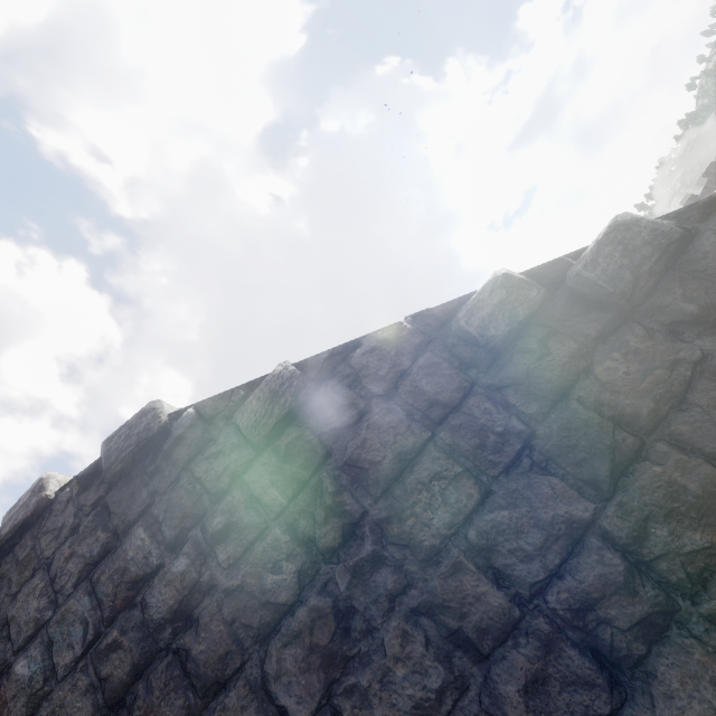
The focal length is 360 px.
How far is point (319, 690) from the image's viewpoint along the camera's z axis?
2004 millimetres

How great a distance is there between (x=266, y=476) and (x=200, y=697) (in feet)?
4.36

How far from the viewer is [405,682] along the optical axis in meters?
1.89

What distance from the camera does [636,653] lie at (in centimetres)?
166

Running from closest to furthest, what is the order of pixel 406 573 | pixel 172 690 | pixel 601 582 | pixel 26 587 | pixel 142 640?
pixel 601 582 → pixel 406 573 → pixel 172 690 → pixel 142 640 → pixel 26 587

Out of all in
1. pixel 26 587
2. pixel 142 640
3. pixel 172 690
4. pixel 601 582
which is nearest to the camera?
pixel 601 582

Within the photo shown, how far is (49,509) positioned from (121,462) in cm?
99

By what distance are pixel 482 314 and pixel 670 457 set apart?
1.34 meters

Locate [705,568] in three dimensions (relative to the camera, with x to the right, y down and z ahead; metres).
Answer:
(1.65, 1.00, 1.71)

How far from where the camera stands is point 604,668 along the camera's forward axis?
5.49 ft

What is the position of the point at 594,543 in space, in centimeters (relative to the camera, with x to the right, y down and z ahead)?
(125, 97, 188)

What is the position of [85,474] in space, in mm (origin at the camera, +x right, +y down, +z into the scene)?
(-2568, 1102, 3375)

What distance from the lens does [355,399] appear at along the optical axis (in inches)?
108

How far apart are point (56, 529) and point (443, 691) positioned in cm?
344

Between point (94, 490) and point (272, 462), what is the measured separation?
1.85 m

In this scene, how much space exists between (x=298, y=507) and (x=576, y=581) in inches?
66.5

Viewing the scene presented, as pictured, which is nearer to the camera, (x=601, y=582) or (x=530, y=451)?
(x=601, y=582)

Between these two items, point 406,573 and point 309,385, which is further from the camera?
point 309,385

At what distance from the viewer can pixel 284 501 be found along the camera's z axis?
8.42 ft

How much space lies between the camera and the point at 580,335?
2383 mm

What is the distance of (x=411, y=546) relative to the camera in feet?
7.11

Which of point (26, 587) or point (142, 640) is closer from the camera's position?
point (142, 640)

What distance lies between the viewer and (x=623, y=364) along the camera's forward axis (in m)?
2.21
